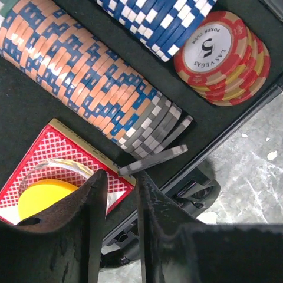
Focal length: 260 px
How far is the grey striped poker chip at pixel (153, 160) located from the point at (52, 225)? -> 2.9 in
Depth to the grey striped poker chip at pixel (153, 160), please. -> 5.3 in
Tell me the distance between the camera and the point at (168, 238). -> 1.7 in
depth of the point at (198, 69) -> 5.2 in
